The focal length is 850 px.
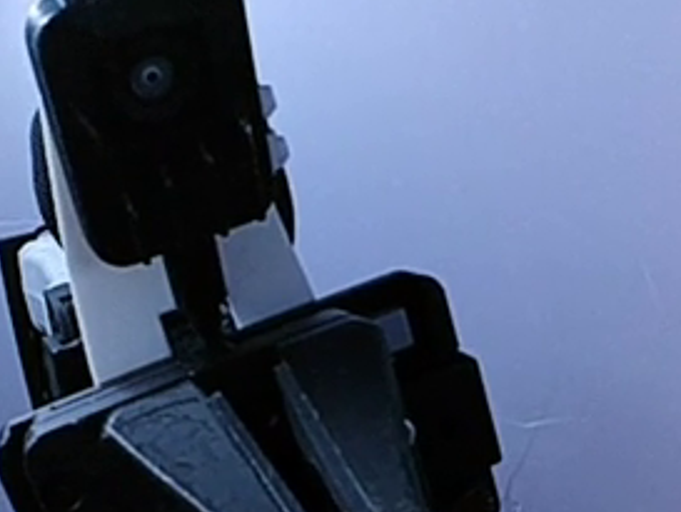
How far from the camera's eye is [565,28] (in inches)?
27.68

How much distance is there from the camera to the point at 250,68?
14.3 centimetres

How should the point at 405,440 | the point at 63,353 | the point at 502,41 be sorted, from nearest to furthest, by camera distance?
the point at 405,440, the point at 63,353, the point at 502,41

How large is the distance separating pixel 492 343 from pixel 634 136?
0.725 feet

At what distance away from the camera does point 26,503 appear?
0.144 m

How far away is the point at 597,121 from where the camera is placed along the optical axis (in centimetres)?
70.6

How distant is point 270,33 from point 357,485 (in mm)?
627

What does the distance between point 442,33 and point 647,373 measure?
0.347 metres

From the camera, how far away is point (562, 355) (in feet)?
2.345

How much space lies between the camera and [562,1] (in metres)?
0.702

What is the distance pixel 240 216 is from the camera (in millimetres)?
154

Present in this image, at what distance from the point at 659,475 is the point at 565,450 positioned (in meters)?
0.096

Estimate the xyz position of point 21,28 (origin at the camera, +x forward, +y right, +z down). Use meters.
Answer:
(0.704, -0.284, -0.205)

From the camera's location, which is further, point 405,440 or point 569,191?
point 569,191

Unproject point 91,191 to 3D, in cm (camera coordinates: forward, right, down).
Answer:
(14.0, -4.2, -1.2)

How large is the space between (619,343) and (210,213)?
0.629 meters

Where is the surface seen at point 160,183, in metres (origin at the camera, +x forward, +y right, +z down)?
(0.145, -0.031, -0.013)

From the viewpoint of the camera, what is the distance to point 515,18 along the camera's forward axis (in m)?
0.703

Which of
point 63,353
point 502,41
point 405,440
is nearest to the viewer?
point 405,440

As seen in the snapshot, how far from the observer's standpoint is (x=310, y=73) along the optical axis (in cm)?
70.7

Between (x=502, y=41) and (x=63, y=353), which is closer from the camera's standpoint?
(x=63, y=353)

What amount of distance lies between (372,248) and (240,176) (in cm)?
56.4

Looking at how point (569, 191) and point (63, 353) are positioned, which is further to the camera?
point (569, 191)
